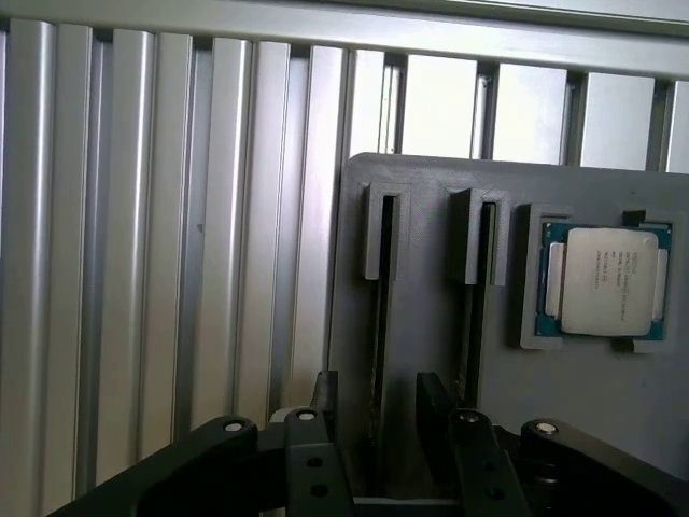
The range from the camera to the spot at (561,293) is 0.17 m.
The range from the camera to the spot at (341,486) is 0.08 m.
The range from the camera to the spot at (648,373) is 0.18 m.
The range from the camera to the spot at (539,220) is 0.17 m.
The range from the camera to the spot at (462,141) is 0.18 m.
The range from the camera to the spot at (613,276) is 0.17 m.
